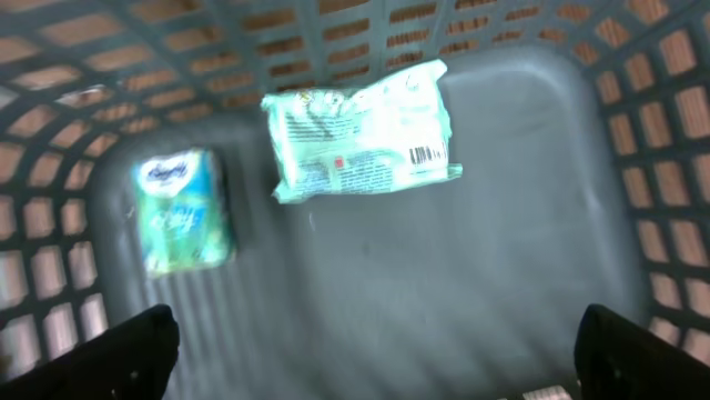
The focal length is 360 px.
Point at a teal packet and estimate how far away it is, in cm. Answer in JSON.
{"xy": [183, 223], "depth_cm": 22.8}
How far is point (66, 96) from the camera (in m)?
0.183
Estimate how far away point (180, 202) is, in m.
0.229
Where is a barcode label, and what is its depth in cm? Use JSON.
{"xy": [425, 155], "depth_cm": 23.5}
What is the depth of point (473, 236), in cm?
25.4
